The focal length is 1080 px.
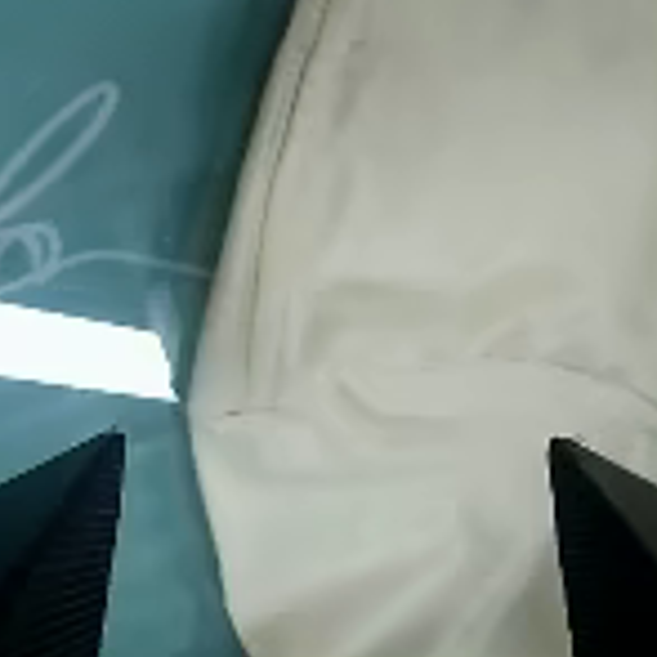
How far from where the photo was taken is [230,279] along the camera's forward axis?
0.21 metres

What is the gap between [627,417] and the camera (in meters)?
0.33

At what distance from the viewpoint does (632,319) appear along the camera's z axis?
296mm

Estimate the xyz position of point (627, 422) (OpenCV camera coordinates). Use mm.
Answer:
(94, 29, 335)

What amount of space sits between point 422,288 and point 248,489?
0.204 feet

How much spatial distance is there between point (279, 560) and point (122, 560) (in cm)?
4.7

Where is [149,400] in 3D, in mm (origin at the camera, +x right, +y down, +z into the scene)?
(-36, 14, 216)

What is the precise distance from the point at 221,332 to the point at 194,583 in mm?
81

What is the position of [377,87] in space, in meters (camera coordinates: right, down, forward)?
(0.009, -0.044, 0.196)

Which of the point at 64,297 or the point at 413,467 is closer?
the point at 64,297

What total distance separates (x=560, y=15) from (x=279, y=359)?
0.09 m

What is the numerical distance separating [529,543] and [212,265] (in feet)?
0.62

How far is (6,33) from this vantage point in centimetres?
15.4

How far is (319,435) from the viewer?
0.25m

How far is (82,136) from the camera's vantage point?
0.17 meters

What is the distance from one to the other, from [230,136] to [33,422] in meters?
0.07

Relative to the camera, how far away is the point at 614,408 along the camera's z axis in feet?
1.06

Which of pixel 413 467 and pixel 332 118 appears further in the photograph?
pixel 413 467

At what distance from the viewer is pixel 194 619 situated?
275 mm

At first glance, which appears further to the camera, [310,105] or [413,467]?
[413,467]

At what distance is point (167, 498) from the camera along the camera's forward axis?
239mm
